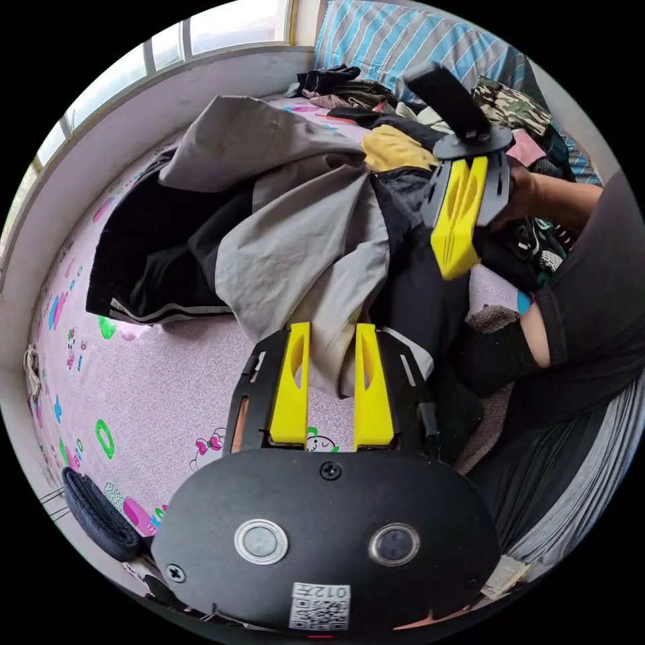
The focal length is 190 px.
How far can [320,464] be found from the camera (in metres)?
0.05

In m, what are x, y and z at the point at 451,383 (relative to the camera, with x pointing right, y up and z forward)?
(0.193, -0.086, 0.243)

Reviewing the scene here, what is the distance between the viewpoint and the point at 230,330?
315 mm

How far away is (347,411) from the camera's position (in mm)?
300

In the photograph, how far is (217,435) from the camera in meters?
0.27

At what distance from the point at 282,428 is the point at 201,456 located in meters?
0.35

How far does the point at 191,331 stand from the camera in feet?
1.02

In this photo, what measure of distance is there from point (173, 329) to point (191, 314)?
0.07 metres

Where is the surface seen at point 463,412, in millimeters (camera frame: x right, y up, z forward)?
(215, -130, 227)

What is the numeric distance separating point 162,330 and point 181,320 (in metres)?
0.06

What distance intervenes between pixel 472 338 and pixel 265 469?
35.7 centimetres

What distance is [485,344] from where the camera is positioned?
25.8cm

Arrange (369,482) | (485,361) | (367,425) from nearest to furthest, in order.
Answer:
(369,482) < (367,425) < (485,361)

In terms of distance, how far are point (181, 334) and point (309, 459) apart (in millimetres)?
378

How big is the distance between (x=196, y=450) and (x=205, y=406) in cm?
9.3

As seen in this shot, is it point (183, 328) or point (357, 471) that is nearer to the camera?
point (357, 471)

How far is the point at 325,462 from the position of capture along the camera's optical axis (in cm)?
4.9

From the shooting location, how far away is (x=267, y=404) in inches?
2.83

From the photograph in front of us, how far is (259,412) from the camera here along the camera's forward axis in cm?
6.9

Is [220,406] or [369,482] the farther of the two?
[220,406]

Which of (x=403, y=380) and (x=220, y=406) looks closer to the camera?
(x=403, y=380)

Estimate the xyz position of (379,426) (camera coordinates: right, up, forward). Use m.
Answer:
(0.021, -0.038, 0.065)

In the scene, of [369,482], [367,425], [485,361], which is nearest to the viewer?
[369,482]
